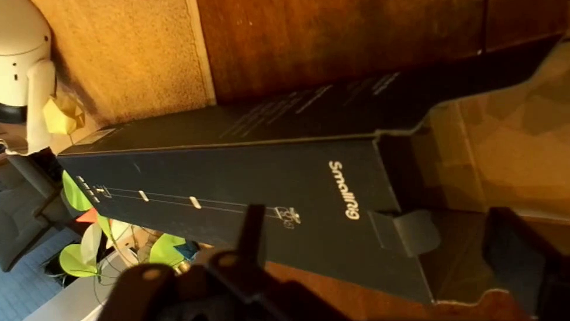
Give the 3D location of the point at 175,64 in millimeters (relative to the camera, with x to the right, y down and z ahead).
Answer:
(-87, -77, 346)

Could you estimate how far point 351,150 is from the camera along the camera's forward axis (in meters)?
0.165

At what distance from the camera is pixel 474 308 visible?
274 mm

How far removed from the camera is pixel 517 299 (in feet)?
0.443

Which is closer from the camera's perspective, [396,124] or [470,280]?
[396,124]

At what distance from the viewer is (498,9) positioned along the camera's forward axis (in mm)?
169

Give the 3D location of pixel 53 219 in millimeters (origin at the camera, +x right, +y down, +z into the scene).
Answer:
(-1887, 484, 3524)

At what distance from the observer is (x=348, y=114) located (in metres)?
0.186

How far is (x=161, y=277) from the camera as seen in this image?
0.106 meters

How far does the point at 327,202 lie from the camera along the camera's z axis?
0.194 metres

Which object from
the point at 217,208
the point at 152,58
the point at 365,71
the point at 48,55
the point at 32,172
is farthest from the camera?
the point at 32,172

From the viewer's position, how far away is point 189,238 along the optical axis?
0.344 metres

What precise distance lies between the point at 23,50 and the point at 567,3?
46.7cm

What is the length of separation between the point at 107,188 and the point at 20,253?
3944 mm

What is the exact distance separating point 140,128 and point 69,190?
18.0 cm

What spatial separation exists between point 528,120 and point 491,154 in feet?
0.083

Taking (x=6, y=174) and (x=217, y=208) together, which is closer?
(x=217, y=208)

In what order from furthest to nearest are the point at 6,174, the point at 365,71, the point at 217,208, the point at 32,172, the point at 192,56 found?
the point at 6,174, the point at 32,172, the point at 192,56, the point at 217,208, the point at 365,71

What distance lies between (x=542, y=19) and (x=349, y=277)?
0.463 feet

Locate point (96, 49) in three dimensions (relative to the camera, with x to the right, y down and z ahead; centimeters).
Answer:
(-18.3, -10.8, 42.5)

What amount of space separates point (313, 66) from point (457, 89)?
0.358 feet

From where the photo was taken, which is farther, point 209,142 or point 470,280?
point 209,142

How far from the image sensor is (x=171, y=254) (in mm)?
534
